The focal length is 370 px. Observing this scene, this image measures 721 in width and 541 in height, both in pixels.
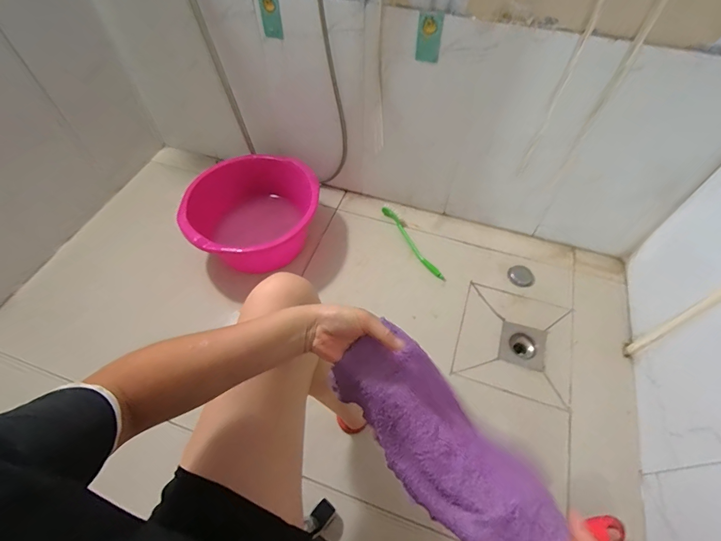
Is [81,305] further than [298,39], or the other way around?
[81,305]

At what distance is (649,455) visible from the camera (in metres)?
0.874

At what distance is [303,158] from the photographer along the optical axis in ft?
4.145

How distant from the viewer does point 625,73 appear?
81.2 cm

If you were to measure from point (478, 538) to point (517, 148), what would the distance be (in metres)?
0.943

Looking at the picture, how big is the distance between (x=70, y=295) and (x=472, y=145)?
1.277 metres

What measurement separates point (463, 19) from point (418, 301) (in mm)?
728

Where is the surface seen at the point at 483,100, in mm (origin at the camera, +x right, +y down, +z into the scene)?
(324, -446, 967)

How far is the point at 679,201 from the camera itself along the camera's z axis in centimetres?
100.6

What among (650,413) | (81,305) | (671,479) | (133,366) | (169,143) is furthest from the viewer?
(169,143)

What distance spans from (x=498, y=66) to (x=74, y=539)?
1.070 meters

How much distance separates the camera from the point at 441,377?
1.620 feet

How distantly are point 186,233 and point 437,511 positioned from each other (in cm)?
88.9

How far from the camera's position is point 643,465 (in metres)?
0.891

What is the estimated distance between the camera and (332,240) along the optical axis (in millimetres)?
1271

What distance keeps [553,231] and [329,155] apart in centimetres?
81.0

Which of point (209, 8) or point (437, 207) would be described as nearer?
point (209, 8)

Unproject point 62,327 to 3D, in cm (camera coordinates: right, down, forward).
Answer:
(-89.9, 17.2, 111.1)

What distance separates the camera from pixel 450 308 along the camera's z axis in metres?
1.116

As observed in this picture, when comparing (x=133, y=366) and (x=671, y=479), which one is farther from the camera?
(x=671, y=479)

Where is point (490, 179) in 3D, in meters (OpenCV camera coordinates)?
(0.408, -0.285, 1.151)

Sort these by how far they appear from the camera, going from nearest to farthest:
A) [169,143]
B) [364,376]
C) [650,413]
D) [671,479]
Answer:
1. [364,376]
2. [671,479]
3. [650,413]
4. [169,143]

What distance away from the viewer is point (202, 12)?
0.996 meters
